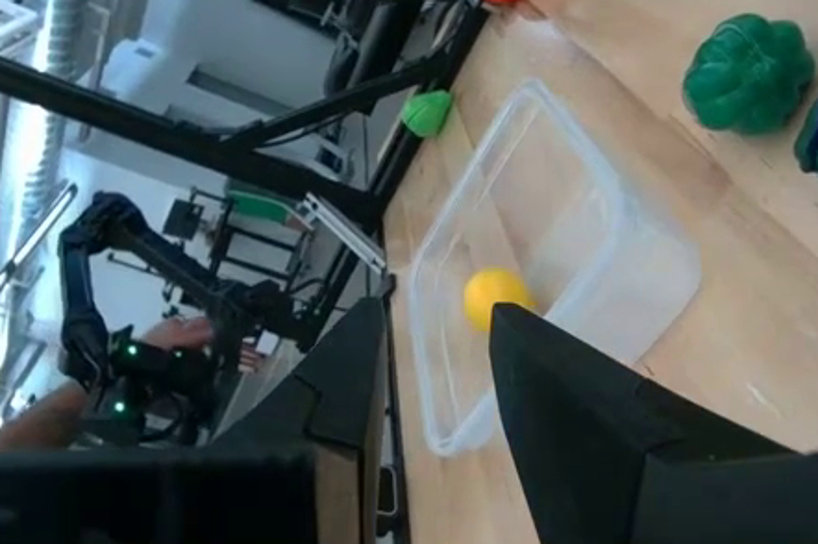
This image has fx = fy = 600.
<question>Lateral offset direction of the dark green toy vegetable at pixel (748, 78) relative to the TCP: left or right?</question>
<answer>Right.</answer>
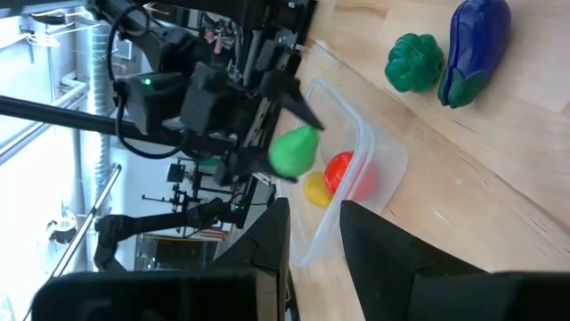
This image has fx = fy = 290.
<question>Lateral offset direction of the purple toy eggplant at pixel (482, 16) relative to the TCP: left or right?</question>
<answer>Right.</answer>
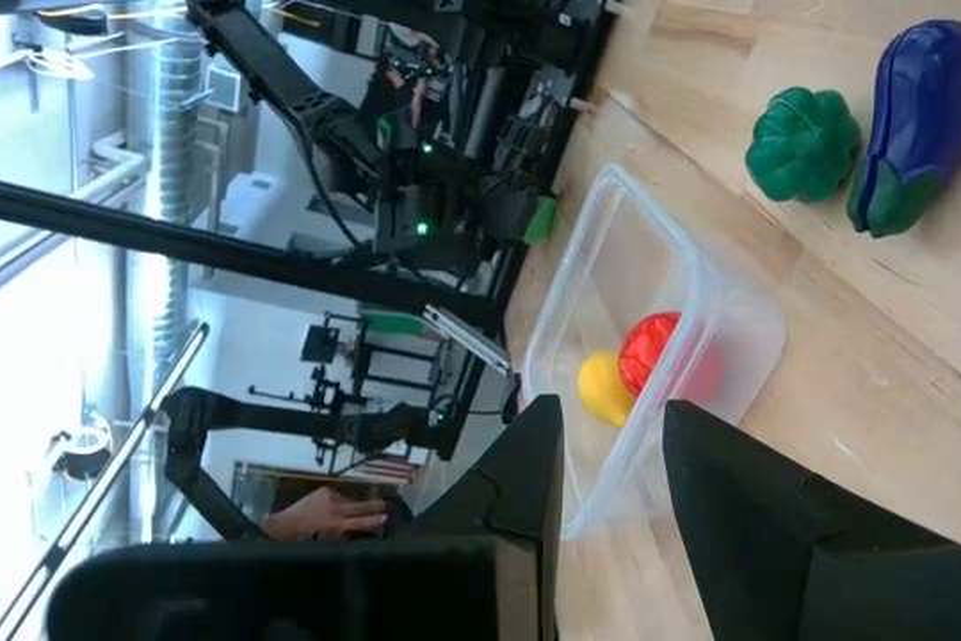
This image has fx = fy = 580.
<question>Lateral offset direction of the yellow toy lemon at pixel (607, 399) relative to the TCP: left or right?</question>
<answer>Right.</answer>
